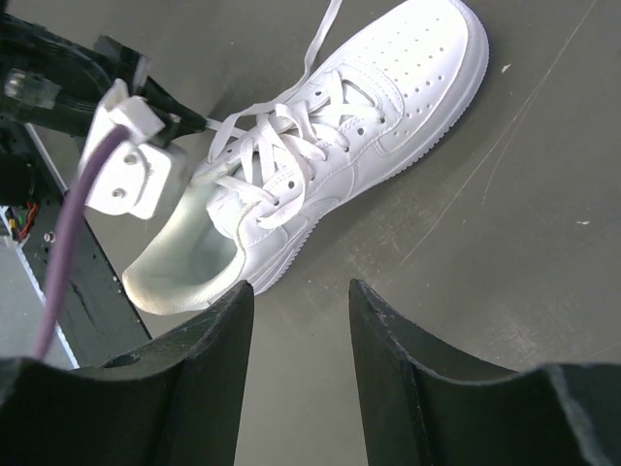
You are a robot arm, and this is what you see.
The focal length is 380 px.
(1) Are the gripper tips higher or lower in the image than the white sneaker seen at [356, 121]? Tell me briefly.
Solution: The gripper tips are lower in the image.
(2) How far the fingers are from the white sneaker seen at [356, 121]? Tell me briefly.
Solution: 11.4 centimetres in a straight line.
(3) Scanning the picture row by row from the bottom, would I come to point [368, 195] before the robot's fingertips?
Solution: No.
